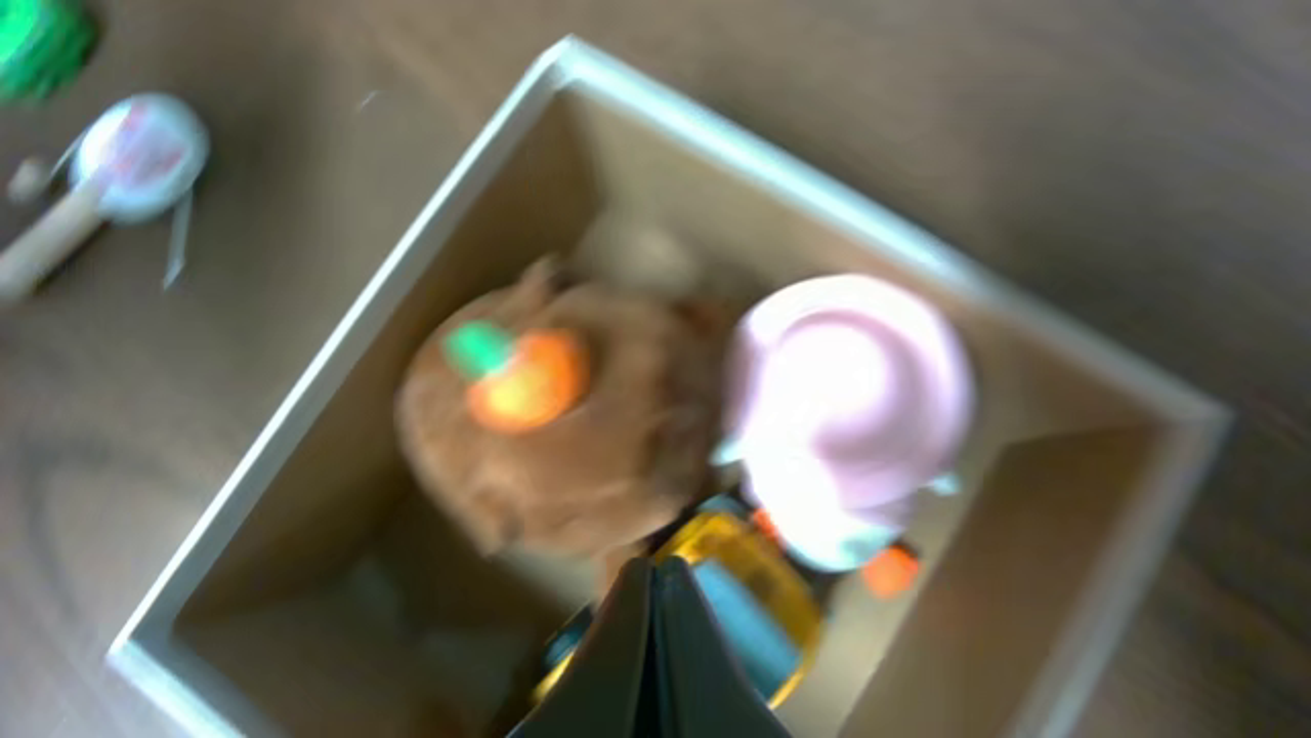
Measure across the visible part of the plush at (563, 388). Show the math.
Physical size ~ 6.4 cm
Edges: (538, 548), (580, 283)
Apparent size = sqrt((580 - 538)**2 + (548 - 283)**2) = 268 px
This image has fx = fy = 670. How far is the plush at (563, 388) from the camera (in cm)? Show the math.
Depth = focal length * physical size / apparent size = 670 * 6.4 / 268 = 16.0 cm
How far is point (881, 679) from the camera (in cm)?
22.6
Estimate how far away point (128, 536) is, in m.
0.26
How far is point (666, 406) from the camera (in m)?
0.16
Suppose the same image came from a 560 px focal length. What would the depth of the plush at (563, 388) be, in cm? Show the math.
Depth = focal length * physical size / apparent size = 560 * 6.4 / 268 = 13.4 cm
